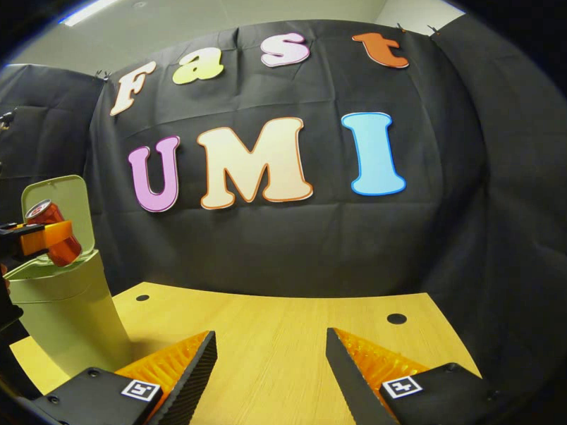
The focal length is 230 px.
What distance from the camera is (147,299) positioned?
69.8cm

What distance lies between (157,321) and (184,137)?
712 millimetres

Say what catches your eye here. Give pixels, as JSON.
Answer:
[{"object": "garbage bin", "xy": [68, 311]}, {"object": "pop can", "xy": [63, 249]}, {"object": "upright lid", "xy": [68, 195]}]

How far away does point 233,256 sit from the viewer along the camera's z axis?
29.53 inches

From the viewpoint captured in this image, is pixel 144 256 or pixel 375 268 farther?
pixel 144 256

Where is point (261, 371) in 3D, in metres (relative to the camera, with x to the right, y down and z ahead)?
(-0.036, 0.344, 0.345)

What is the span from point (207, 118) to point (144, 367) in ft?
2.730

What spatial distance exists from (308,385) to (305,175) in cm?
59.8

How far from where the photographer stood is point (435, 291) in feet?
1.998

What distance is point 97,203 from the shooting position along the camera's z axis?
2.898ft

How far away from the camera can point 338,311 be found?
23.36 inches

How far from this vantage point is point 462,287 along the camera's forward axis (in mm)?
581

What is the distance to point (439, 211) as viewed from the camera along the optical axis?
0.588 meters

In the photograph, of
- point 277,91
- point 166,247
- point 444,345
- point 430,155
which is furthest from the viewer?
point 166,247

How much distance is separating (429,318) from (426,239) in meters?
0.265

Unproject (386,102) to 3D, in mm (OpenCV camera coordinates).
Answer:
(325, -410, 612)

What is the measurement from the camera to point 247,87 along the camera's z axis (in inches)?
27.80

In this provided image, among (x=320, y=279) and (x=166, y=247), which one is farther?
(x=166, y=247)
